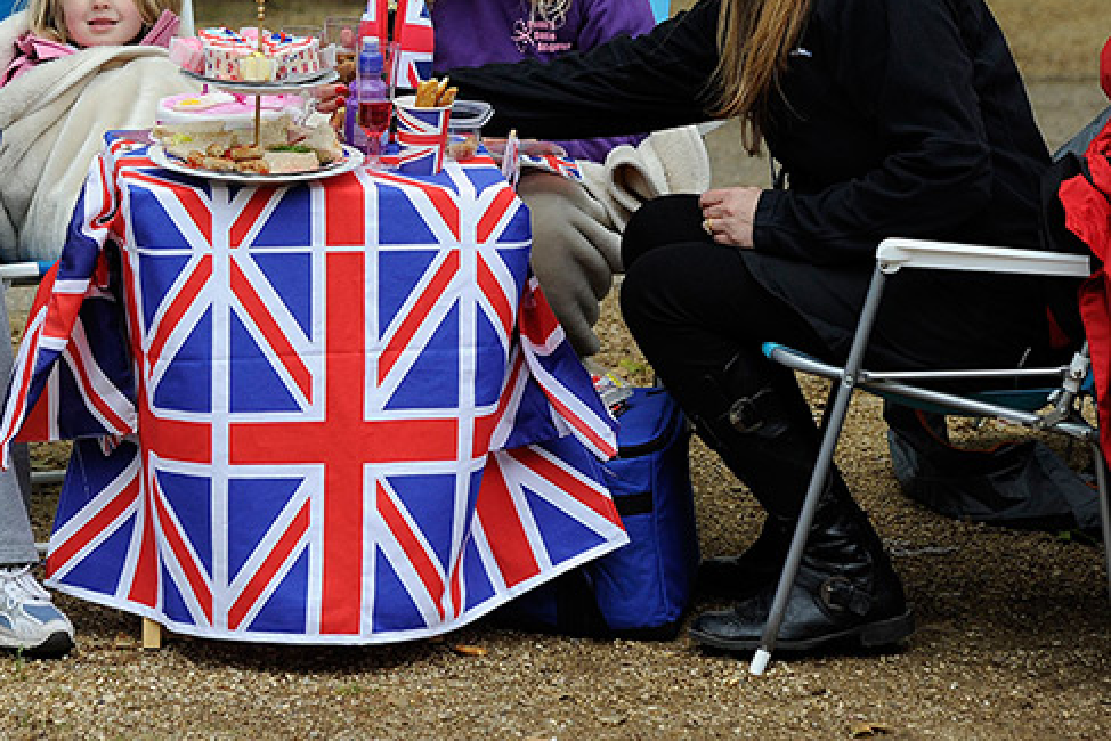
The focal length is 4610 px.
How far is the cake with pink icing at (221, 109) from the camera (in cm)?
706.6
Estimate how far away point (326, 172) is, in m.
6.730
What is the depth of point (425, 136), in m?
7.094
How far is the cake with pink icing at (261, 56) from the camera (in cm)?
696.1
